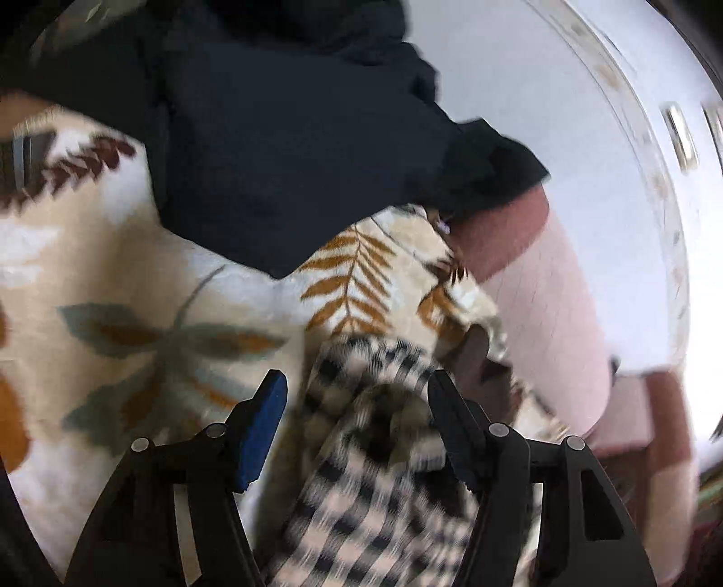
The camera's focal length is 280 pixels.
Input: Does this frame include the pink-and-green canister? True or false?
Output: false
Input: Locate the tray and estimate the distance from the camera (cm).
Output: no tray visible
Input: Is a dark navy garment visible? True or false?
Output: true
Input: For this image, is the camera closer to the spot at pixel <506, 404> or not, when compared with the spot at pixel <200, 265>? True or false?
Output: false
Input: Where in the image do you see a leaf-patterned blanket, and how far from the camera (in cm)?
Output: <136, 316>, 12.6 centimetres
